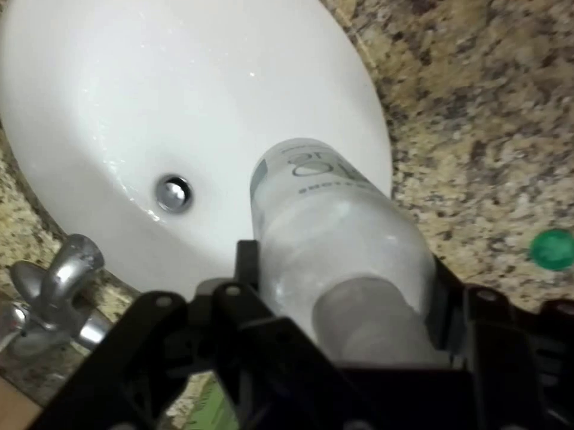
how far away is the lid at <555, 248> from the camera in this shot
A. 0.170 metres
B. 0.360 metres
B
I'd like the distance from the camera to the faucet at <54, 292>.
A. 0.175 metres
B. 0.382 metres
C. 0.836 metres
D. 1.827 metres
B
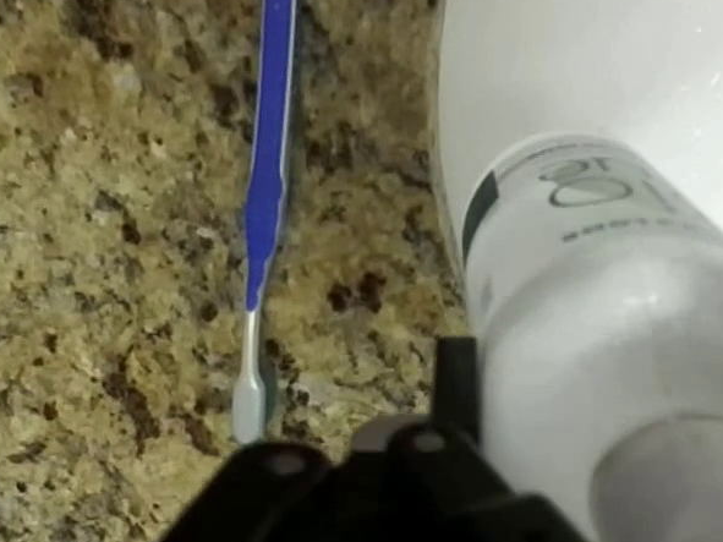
how far away is the bottle at <647, 335> from the camera in this shot
A. 0.129 metres
B. 0.076 metres
C. 0.219 metres
D. 0.372 metres
A
I'd like the distance from the camera to the surface at <209, 302>.
A. 0.215 metres
B. 0.313 metres
B
